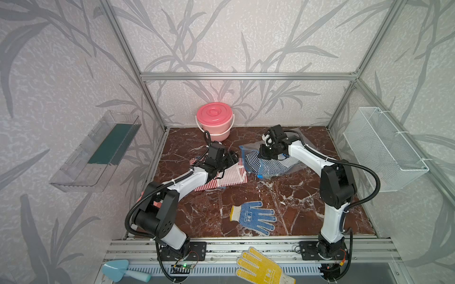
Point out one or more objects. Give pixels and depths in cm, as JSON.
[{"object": "white wire mesh basket", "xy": [396, 164], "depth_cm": 61.5}, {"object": "blue dotted work glove", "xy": [249, 215], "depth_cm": 84.6}, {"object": "yellow dotted work glove", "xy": [266, 269], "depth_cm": 70.6}]
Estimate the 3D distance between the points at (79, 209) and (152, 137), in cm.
57.2
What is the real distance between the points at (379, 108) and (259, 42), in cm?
63.7
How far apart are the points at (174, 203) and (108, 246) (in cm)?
58.2
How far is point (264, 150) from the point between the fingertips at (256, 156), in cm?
10.6
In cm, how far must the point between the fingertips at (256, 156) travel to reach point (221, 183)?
23.7
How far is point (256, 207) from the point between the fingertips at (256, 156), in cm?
26.0
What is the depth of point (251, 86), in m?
1.038
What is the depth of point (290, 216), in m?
0.847
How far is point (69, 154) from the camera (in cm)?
59.0
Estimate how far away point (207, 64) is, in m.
0.931
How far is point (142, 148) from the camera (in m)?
1.027
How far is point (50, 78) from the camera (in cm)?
52.9
